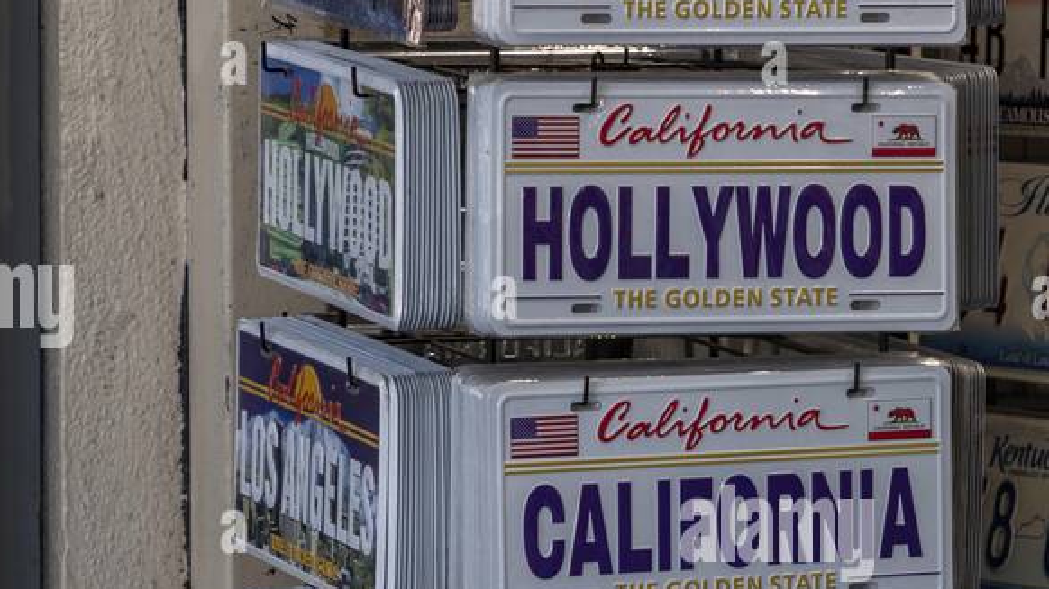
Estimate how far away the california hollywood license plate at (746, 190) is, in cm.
273.0
